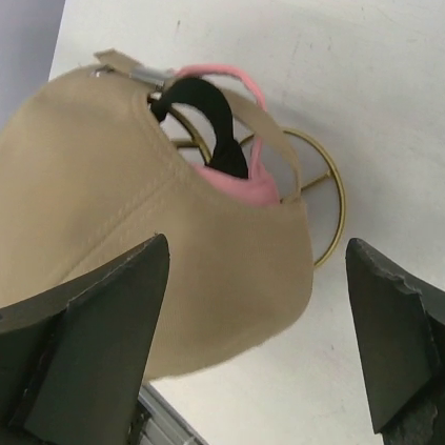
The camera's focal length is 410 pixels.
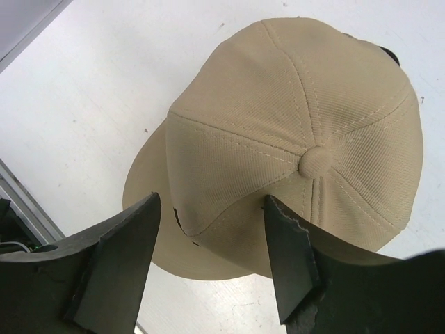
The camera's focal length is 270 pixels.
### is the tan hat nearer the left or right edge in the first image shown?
left

